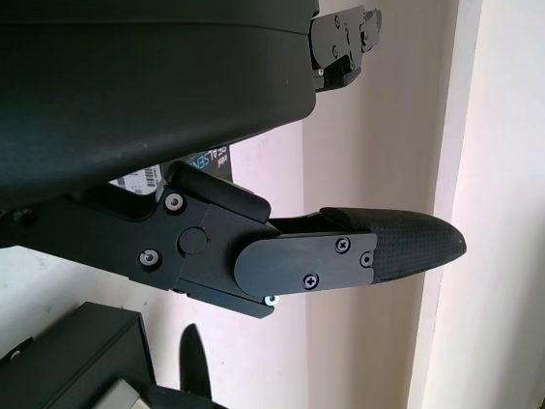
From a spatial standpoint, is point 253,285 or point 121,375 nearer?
point 253,285

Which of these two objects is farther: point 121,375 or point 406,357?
point 406,357

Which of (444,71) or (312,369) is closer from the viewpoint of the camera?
(444,71)

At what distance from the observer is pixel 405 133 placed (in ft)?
1.30

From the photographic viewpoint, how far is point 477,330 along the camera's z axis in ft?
1.58

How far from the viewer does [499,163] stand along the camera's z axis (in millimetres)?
382

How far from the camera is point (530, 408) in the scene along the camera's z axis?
0.52 m

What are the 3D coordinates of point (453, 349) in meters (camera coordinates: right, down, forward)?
(0.243, 0.194, 0.505)

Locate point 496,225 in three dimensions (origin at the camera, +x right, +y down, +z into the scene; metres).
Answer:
(0.248, 0.024, 0.412)

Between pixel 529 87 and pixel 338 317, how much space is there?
1.184 feet

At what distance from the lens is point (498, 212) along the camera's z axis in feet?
1.33

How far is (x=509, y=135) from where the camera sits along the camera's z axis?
0.37 meters

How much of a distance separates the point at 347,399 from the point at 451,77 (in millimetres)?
506

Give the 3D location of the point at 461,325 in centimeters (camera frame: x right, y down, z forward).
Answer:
(24.3, 15.5, 48.4)

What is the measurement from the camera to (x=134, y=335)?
0.532 feet

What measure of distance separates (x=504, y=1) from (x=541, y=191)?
0.19m

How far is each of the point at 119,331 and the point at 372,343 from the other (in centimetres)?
45.4

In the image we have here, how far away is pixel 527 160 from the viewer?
1.227ft

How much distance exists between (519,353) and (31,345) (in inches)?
21.53

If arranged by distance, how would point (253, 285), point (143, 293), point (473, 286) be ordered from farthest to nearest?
point (473, 286) > point (143, 293) > point (253, 285)

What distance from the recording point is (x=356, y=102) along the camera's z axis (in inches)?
15.81

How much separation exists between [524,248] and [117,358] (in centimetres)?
43.3

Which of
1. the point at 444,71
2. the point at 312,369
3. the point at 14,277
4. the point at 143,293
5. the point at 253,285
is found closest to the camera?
the point at 253,285
